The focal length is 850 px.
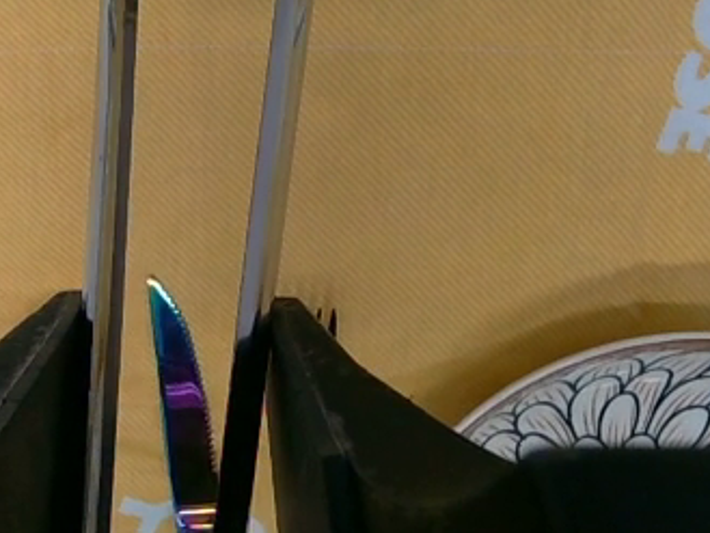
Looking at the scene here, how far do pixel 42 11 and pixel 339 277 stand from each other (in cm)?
14.3

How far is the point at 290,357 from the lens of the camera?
0.11 metres

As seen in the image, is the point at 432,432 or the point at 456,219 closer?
the point at 432,432

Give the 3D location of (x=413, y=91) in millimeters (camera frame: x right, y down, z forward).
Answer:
(20, -61, 299)

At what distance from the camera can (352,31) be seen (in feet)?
0.94

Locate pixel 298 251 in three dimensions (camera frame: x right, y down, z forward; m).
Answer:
(-0.021, -0.006, 0.313)

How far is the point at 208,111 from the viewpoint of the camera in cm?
29.0

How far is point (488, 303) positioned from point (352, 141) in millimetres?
82

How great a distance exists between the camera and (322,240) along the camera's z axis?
31.3 cm

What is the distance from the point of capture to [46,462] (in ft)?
0.35

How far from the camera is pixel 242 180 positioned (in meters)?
0.30

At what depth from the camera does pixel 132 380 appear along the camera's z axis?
323 mm

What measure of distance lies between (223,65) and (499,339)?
14.7 cm

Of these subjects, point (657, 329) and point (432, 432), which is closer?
point (432, 432)

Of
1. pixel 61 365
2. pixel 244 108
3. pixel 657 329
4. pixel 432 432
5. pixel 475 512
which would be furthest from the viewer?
pixel 657 329

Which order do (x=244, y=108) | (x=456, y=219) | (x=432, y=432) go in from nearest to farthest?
(x=432, y=432)
(x=244, y=108)
(x=456, y=219)

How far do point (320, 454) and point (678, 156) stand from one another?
10.79 inches

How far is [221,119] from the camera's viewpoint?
0.955ft

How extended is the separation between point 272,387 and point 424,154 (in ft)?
0.64

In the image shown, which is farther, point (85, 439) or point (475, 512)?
point (85, 439)

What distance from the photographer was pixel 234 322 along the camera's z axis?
0.32 metres

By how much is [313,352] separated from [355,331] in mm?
215

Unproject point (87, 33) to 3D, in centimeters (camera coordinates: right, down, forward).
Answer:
(-9.1, -7.9, 27.4)
